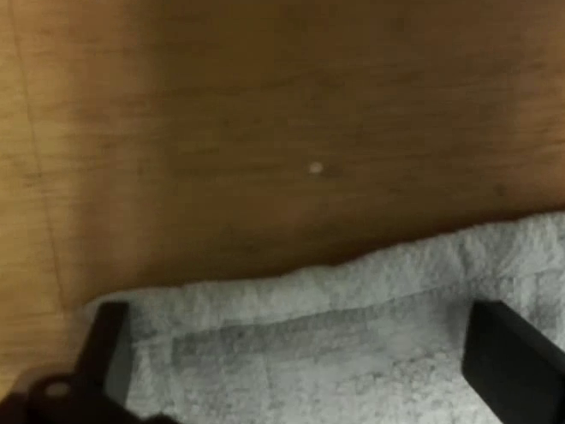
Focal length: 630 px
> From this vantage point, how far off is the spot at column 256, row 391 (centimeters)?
Roughly 16.2 centimeters from the viewpoint.
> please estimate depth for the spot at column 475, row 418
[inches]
Looks like 6.8 inches.
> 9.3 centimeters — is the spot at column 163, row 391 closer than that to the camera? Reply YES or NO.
NO.
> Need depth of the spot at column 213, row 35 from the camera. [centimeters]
Its depth is about 14.0 centimeters.
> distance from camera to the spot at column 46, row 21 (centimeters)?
Roughly 13.4 centimeters.
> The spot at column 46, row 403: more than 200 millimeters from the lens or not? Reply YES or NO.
NO.
